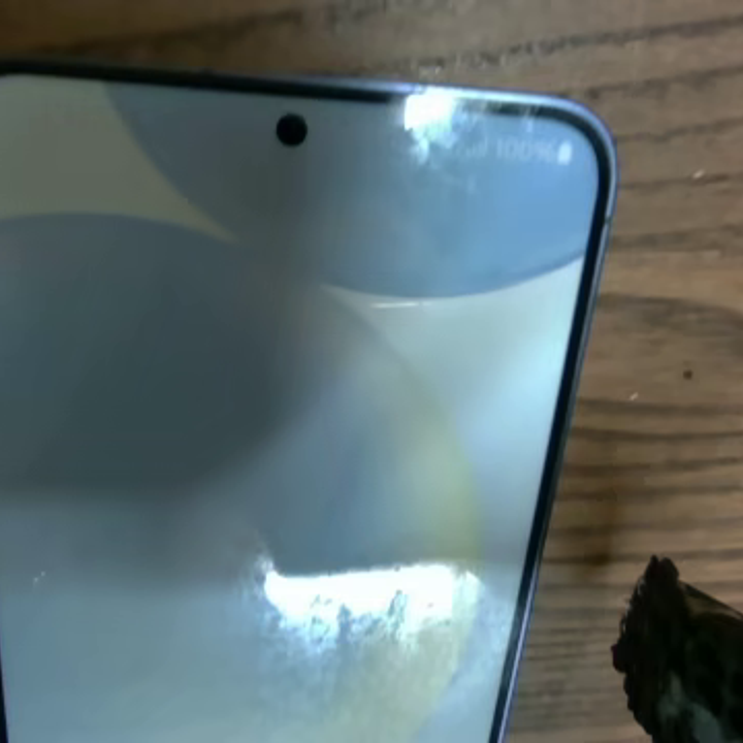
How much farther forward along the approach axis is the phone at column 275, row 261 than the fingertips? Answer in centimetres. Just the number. 0.6
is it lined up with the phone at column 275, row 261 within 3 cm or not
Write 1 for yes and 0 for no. 0
